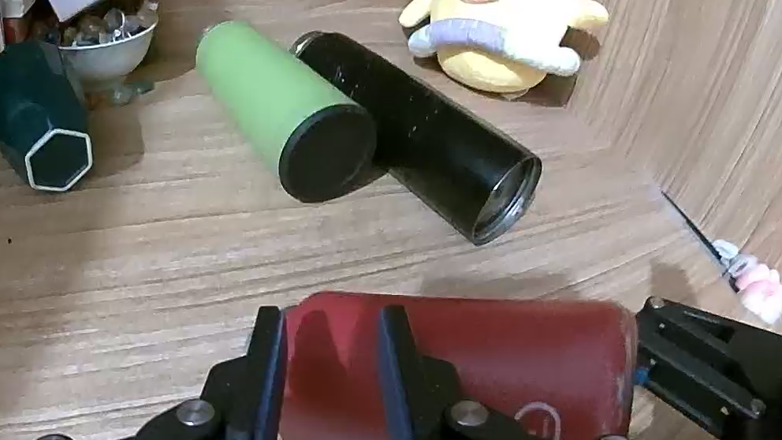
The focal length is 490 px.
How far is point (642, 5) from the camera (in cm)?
37.0
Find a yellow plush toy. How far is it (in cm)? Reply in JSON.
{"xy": [502, 4], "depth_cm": 39.8}
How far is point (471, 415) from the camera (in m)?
0.077
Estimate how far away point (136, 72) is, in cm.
40.1
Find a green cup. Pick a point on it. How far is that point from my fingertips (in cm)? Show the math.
Where the fingertips would meet: at (333, 326), depth ≈ 13.1 cm
Green cup: at (305, 128), depth ≈ 25.5 cm
Ahead = object depth - fingertip depth = 25.5 - 13.1 = 12.4 cm
Right of the fingertips ≈ -1.5 cm
Down from the fingertips ≈ -7.2 cm
Total distance = √(ahead² + right² + down²) = √(12.4² + (-1.5)² + (-7.2)²) = 14.4 cm
